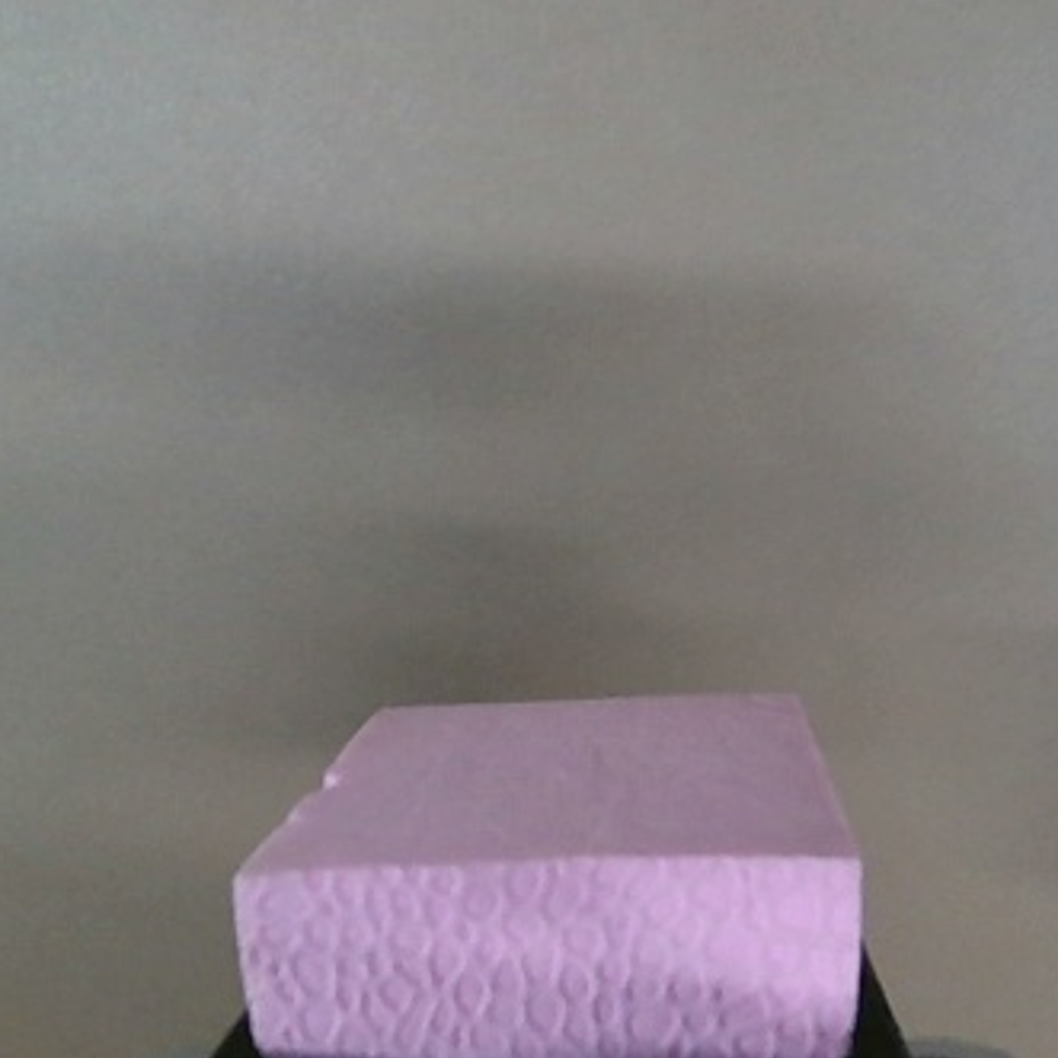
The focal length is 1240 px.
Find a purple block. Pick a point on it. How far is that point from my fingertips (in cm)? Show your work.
Where the fingertips would meet: at (581, 966), depth: about 16.4 cm
Purple block: at (551, 934), depth: about 11.8 cm
Ahead = object depth - fingertip depth = 11.8 - 16.4 = -4.6 cm
Right of the fingertips: about 0.0 cm
Down from the fingertips: about -2.0 cm
Distance = sqrt(ahead^2 + right^2 + down^2) = sqrt((-4.6)^2 + 0.0^2 + (-2.0)^2) = 5.0 cm
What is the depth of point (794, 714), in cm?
16.7
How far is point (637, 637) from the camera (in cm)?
32.1
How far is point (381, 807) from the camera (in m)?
0.14
